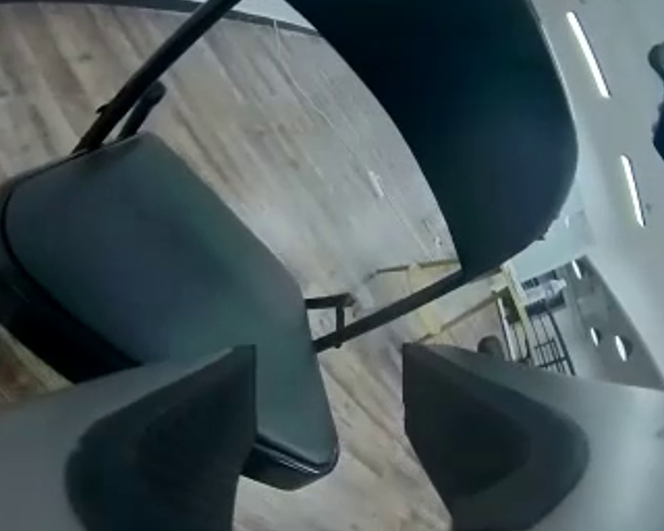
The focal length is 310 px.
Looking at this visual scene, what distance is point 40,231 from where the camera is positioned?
0.160 meters

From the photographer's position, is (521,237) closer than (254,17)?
Yes

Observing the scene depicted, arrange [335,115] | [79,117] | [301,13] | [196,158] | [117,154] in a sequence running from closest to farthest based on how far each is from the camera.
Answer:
[301,13] → [117,154] → [79,117] → [196,158] → [335,115]

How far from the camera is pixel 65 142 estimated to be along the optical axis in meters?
0.587

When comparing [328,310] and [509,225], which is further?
[328,310]

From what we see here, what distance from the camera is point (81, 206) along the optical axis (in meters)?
0.207

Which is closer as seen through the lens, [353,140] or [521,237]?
[521,237]

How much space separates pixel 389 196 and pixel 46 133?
2.301 m

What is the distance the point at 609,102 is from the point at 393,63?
4.892 meters

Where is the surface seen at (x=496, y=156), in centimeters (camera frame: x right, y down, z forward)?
(17.5, -10.9, 29.3)

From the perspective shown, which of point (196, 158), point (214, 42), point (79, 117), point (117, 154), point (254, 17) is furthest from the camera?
point (254, 17)

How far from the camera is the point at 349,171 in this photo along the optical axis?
6.586 feet

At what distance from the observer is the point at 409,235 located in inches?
101.47

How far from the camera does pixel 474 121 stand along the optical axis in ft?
0.893

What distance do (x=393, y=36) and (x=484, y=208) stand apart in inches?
8.44

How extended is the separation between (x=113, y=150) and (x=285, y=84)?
169.1 cm

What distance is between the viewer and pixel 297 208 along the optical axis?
136.0cm

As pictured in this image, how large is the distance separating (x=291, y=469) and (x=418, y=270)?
1.490 metres

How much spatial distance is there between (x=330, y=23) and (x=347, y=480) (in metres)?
1.280

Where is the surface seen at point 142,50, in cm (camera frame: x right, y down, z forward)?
(-68.4, -72.4, 83.4)

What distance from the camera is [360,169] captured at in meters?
2.193

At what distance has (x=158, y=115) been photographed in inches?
33.55

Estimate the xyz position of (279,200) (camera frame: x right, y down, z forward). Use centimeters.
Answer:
(-22.1, -26.6, 126.6)
